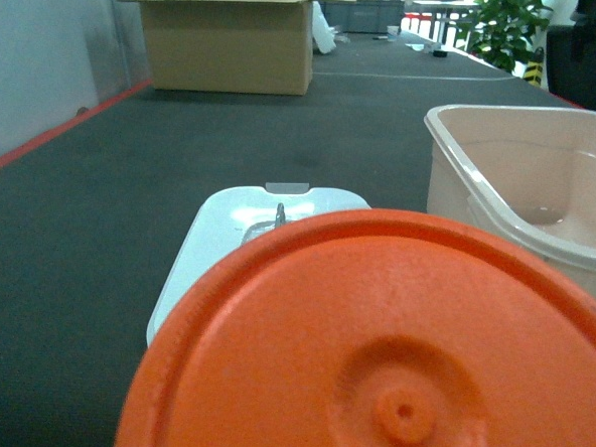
Q1. please estimate depth for pixel (227, 189)
A1. 23.5 inches

Q2. depth from camera for the large orange disc at (373, 348)
A2. 3.2 inches

Q3. What's the 3D distance pixel (82, 424) to the large orange disc at (373, 348)?
A3. 12.3 inches

Q4. Estimate the camera's range to pixel (130, 73).
A4. 49.9 inches

Q5. What's the z-distance of pixel (119, 272) from the camera?
A5. 17.8 inches

Q6. How far does pixel (227, 189) sit from pixel (85, 263)?
A6. 8.5 inches

Q7. Is the distance from the camera to pixel (23, 254) smaller than the distance from the camera to pixel (82, 424)? True or false?
A7. false

Q8. Estimate depth: pixel (200, 238).
A8. 19.3 inches

